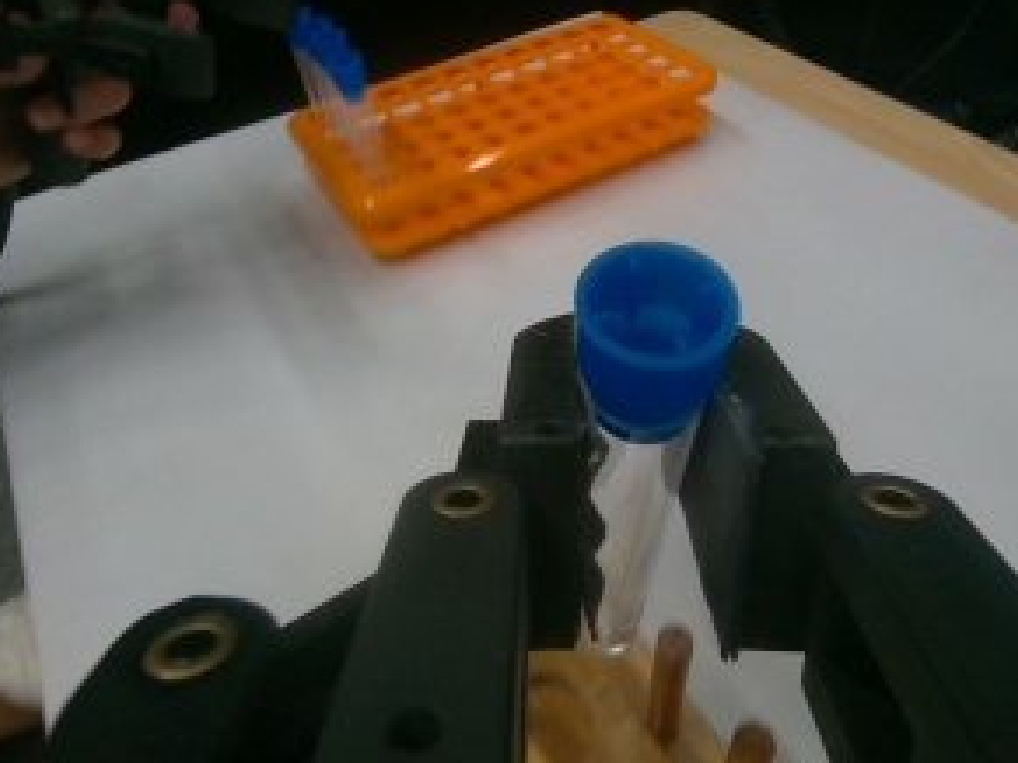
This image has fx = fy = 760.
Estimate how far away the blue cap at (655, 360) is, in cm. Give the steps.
Physical size ~ 2.1 cm
Opposite edges: (655, 243), (655, 439)
Apparent size = 439 - 243 = 196 px
Depth = focal length * physical size / apparent size = 760 * 2.1 / 196 = 8.1 cm
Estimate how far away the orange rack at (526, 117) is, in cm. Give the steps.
Physical size ~ 24.6 cm
Opposite edges: (325, 191), (707, 63)
Apparent size = sqrt((707 - 325)**2 + (191 - 63)**2) = 403 px
Depth = focal length * physical size / apparent size = 760 * 24.6 / 403 = 46.4 cm
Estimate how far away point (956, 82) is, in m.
1.486
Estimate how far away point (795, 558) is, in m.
0.078
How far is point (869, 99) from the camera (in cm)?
56.6
